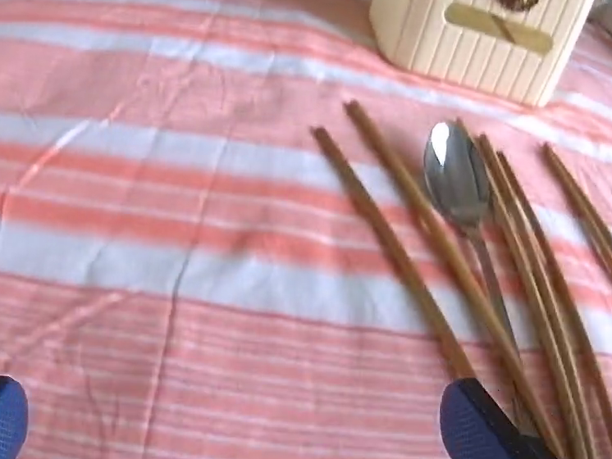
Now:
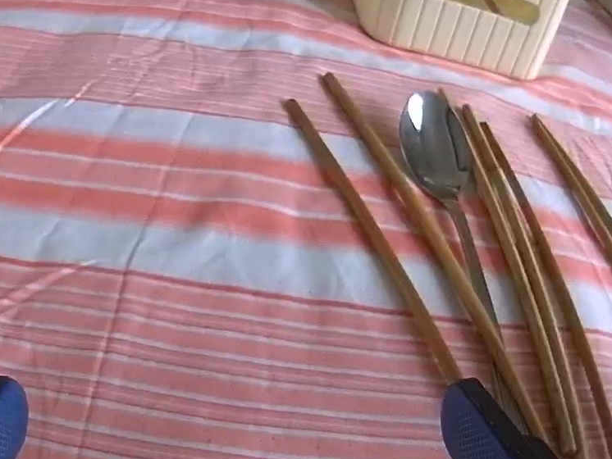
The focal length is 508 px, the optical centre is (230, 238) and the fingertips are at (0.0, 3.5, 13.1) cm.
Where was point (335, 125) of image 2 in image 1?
[363, 154]
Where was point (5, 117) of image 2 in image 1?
[39, 136]
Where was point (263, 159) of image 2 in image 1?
[297, 187]
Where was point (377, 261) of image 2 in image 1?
[408, 288]
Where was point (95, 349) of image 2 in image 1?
[149, 375]
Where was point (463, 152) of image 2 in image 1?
[483, 182]
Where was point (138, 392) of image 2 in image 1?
[193, 416]
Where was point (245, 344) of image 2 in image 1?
[291, 369]
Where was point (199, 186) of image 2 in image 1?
[238, 213]
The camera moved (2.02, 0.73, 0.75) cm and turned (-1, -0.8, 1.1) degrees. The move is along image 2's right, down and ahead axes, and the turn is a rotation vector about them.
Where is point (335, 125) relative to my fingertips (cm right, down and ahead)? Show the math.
Match in image 1: (363, 154)
Lens distortion: small
With the camera's turn undone = (363, 154) rotated by (1, 0.8, -1.1) degrees = (369, 142)
Disparity in x = 369 − 335 = 34 px
Pixels from centre = 369 − 230 = 139 px
Depth = (focal length × move right − pixels from centre × move ahead) / disparity = (508 × 2.02 − 139 × 0.75) / 34 = (1026.16 − 104.25) / 34 = 921.91 / 34 = 27.1 cm
Right of the camera ≈ 5.8 cm
Down from the camera ≈ -6.2 cm
Offset = (right, down, depth) − fingertips = (5.8, -6.2, 27.1) − (0.0, 3.5, 13.1) = (5.8, -9.7, 14.0) cm
Between the fingers? no
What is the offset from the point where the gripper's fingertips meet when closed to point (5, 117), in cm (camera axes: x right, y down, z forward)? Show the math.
Match in image 1: (39, 136)
Lens distortion: too large to triangulate
Depth ≈ 24.2 cm
Right of the camera ≈ -11.8 cm
Down from the camera ≈ -6.3 cm
Offset = (right, down, depth) − fingertips = (-11.8, -6.3, 24.2) − (0.0, 3.5, 13.1) = (-11.8, -9.8, 11.1) cm
Between the fingers? no
